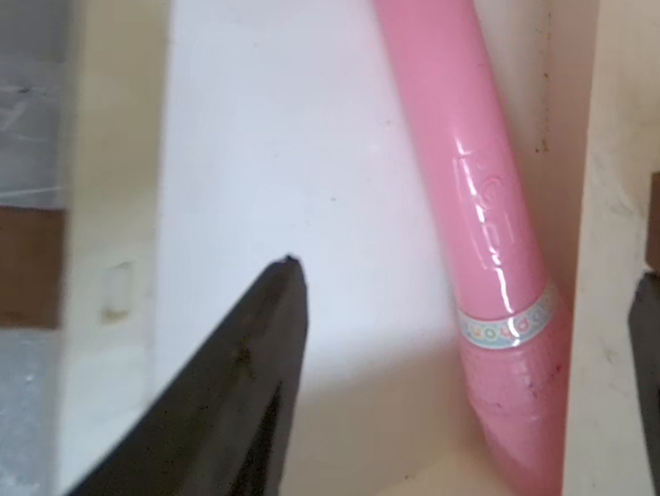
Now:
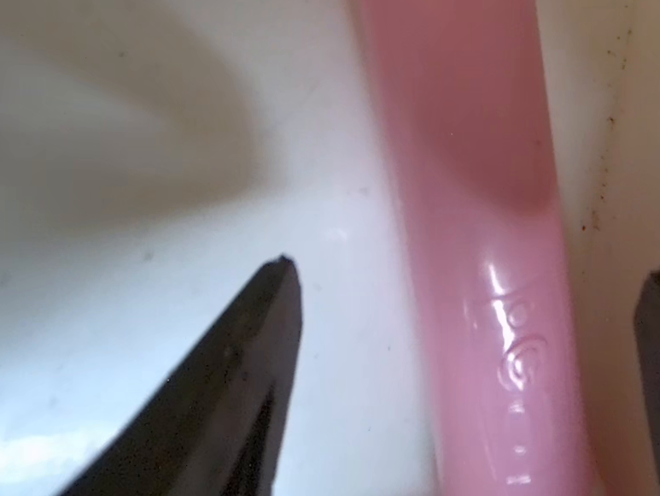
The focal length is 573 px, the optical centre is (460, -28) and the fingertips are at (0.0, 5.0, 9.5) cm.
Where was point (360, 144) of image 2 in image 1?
[385, 93]
